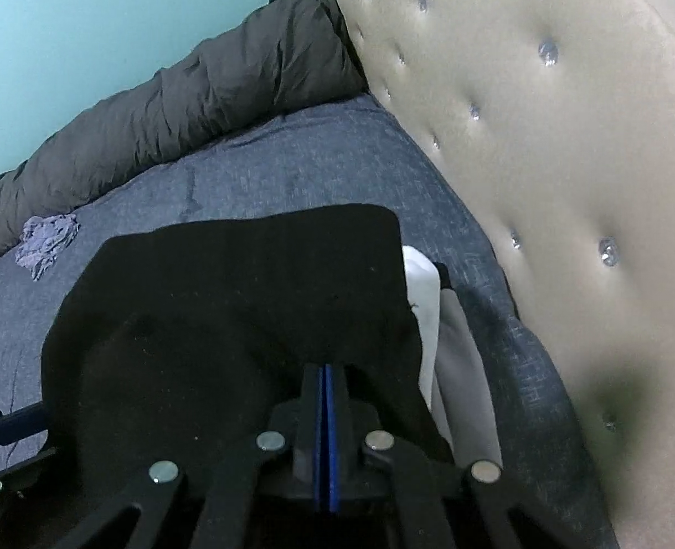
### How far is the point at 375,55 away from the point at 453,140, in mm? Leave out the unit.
273

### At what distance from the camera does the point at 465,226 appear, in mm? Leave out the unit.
390

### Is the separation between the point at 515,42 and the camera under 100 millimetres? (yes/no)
No.

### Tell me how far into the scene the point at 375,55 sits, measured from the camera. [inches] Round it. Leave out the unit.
20

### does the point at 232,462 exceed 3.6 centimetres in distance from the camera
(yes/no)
Yes.

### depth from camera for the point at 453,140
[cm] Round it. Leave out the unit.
37

